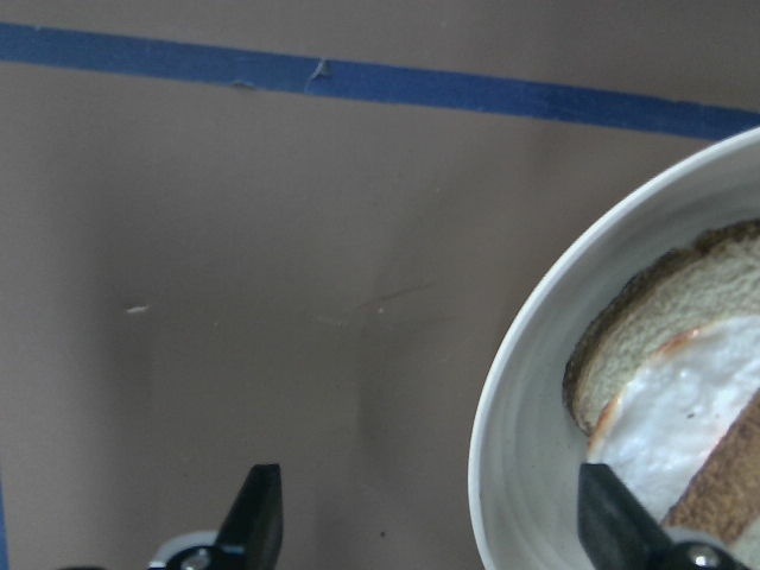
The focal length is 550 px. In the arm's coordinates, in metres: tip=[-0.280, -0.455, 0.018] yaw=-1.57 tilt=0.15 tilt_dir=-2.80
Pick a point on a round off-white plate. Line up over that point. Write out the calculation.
Round off-white plate: at (526, 445)
Going straight down, the gripper lands at: (416, 436)
Error right in the image ≈ 0.035 m
Error up in the image ≈ 0.001 m
Image right, in the arm's axes = (cos(yaw), sin(yaw)) = (cos(-1.57), sin(-1.57)) = (0.001, -1.000)
Image up, in the arm's axes = (-sin(yaw), cos(yaw)) = (1.000, 0.001)
Move = error right × image right + error up × image up = 0.035 × (0.001, -1.000) + 0.001 × (1.000, 0.001) = (0.001, -0.035) m
New position = tip + move = (-0.280, -0.455) + (0.001, -0.035) = (-0.279, -0.490) m
Distance to move = √(0.001² + (-0.035)²) = 0.035 m
Lined up before moving (within 0.02 m)? 0.035 ≥ 0.02, so no
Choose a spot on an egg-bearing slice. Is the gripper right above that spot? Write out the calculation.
Egg-bearing slice: at (658, 430)
Going straight down, the gripper lands at: (416, 436)
Error right in the image ≈ 0.068 m
Error up in the image ≈ 0.014 m
Image right, in the arm's axes = (cos(yaw), sin(yaw)) = (cos(-1.57), sin(-1.57)) = (0.001, -1.000)
Image up, in the arm's axes = (-sin(yaw), cos(yaw)) = (1.000, 0.001)
Move = error right × image right + error up × image up = 0.068 × (0.001, -1.000) + 0.014 × (1.000, 0.001) = (0.014, -0.068) m
New position = tip + move = (-0.280, -0.455) + (0.014, -0.068) = (-0.266, -0.523) m
Distance to move = √(0.014² + (-0.068)²) = 0.069 m
Lined up (within 0.02 m)? 0.069 ≥ 0.02, so no
